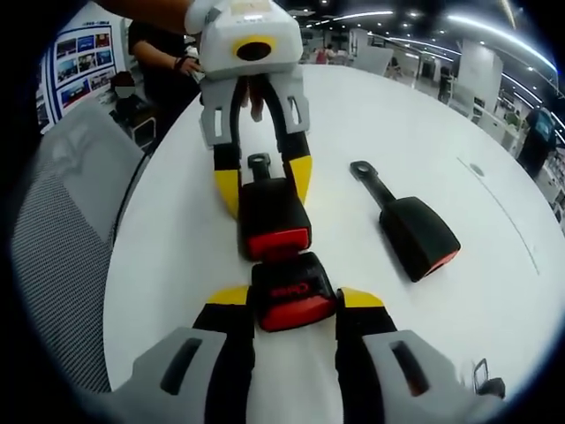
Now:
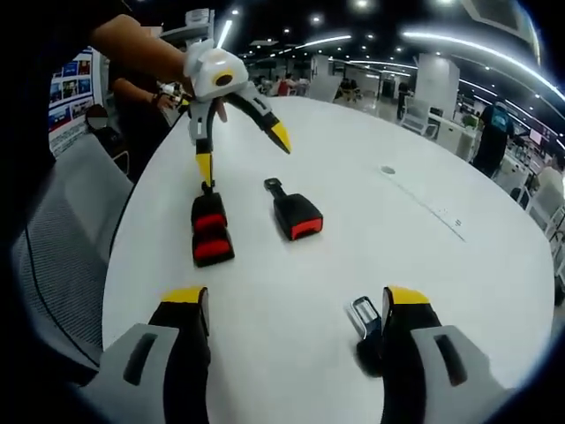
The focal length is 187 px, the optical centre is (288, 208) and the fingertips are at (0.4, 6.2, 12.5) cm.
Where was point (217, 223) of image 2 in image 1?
[295, 244]
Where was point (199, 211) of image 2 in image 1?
[256, 219]
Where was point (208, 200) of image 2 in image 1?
[265, 188]
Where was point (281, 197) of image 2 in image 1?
[390, 200]
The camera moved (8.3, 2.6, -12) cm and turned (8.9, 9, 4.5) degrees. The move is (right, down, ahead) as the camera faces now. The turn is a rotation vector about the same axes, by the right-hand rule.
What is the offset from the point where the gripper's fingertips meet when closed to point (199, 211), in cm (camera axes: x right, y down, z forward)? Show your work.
Same point in image 1: (256, 219)
Lens distortion: small
With the camera's turn undone = (256, 219) rotated by (-8.9, -9, -4.5) degrees = (226, 254)
Shift in y = 254 − 211 = 43 px
Pixels from centre = 254 − 208 = 46 px
Depth = (focal length × move down − pixels from centre × move ahead) ÷ shift = (187 × 2.6 − 46 × (-12)) ÷ 43 = (486.2 − (-552)) ÷ 43 = 1038.2 ÷ 43 = 24.1 cm
Right of the camera ≈ -12.3 cm
Down from the camera ≈ 0.4 cm
From the fingertips = (right, down, depth) − fingertips = (-12.3, 0.4, 24.1) − (0.4, 6.2, 12.5) = (-12.7, -5.8, 11.6) cm
Between the fingers? no
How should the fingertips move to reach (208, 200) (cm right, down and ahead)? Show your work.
Same point in image 1: (265, 188)
Lens distortion: too large to triangulate
Depth ≈ 25.8 cm
Right of the camera ≈ -11.7 cm
Down from the camera ≈ -1.1 cm
From the fingertips = (right, down, depth) − fingertips = (-11.7, -1.1, 25.8) − (0.4, 6.2, 12.5) = (-12.1, -7.3, 13.3) cm
Between the fingers? no
